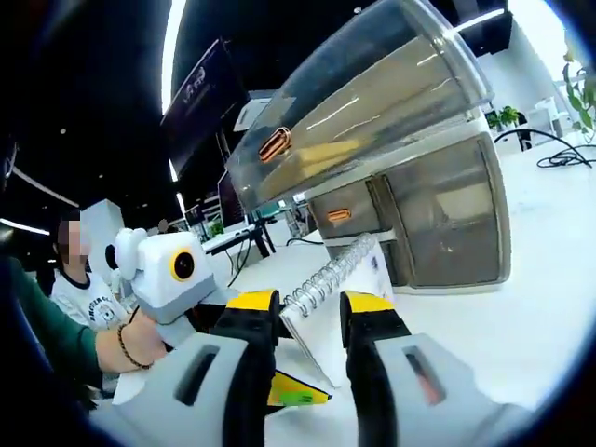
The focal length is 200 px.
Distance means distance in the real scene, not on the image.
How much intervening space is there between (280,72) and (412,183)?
3088 millimetres

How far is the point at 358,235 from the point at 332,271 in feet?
0.303

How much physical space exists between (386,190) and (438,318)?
129 mm

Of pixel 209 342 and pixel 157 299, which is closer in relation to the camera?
pixel 209 342

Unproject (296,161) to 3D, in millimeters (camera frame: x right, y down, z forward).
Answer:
(-6, -27, 111)

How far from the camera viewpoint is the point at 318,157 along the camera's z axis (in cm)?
9.9

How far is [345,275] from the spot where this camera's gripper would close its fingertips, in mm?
20

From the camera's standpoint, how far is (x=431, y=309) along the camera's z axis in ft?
0.449

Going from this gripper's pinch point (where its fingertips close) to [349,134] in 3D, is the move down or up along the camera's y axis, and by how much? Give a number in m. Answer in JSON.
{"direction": "up", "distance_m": 0.088}

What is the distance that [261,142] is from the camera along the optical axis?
0.129 m

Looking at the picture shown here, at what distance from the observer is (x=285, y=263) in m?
0.502

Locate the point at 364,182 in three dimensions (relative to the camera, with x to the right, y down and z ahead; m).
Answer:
(0.057, -0.026, 0.186)

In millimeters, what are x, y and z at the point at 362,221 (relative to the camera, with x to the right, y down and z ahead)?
(60, 14, 204)

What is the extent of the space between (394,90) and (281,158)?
0.078 metres

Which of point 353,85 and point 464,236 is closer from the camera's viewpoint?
point 353,85

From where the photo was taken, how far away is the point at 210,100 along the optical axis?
0.590 m

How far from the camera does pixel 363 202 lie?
0.195 meters

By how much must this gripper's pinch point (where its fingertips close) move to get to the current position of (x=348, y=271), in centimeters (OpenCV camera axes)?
(2.0, -0.9, 1.0)

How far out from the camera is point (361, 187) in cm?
19.1

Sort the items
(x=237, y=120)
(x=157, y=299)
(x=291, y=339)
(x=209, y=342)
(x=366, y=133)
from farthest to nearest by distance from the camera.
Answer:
(x=237, y=120)
(x=291, y=339)
(x=157, y=299)
(x=366, y=133)
(x=209, y=342)

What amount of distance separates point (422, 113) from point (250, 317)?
0.108m

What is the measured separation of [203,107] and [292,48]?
7.309 ft

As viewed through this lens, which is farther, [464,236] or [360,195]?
[360,195]

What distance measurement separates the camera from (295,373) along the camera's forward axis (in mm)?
127

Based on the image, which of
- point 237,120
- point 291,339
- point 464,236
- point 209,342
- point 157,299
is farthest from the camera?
point 237,120

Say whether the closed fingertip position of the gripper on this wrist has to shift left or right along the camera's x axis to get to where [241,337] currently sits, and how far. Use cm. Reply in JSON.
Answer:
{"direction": "left", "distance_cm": 3.5}

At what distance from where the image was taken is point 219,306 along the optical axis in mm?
149
